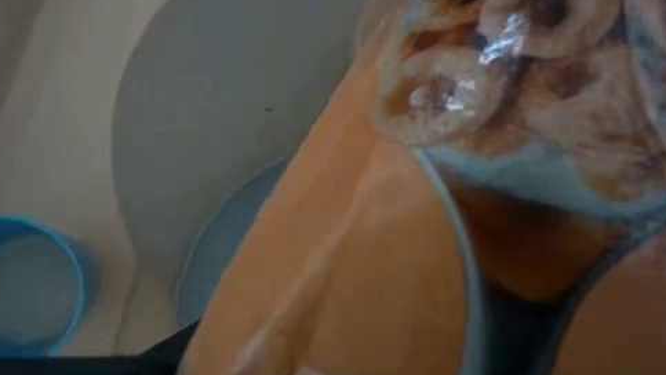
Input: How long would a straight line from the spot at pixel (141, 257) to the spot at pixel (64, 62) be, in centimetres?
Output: around 15.1 centimetres
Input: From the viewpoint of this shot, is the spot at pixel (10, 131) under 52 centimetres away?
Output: yes
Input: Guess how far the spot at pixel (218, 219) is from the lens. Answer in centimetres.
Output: around 34.1 centimetres
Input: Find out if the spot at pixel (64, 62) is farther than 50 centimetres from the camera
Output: no
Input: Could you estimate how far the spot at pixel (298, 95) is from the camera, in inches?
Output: around 15.0 inches
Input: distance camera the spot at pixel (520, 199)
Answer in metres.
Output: around 0.061 metres
